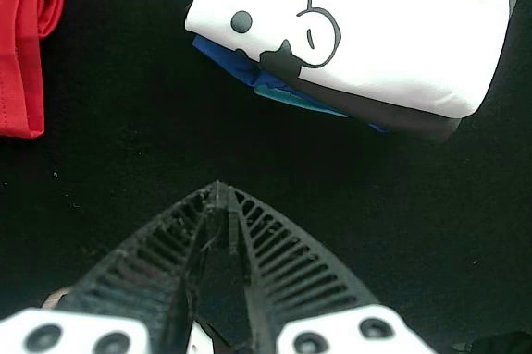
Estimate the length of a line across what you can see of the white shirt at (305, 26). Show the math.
Physical size: about 15.5 cm
Endpoints: (185, 26), (507, 26)
Size in the image = 507 - 185 = 322 px
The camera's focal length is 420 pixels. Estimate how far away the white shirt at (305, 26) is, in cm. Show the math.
Depth = focal length * physical size / size in the image = 420 * 15.5 / 322 = 20.2 cm
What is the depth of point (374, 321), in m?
0.08
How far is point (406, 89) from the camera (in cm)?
20.5
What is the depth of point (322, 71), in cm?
20.6
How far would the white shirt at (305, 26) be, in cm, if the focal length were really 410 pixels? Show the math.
Depth = focal length * physical size / size in the image = 410 * 15.5 / 322 = 19.7 cm
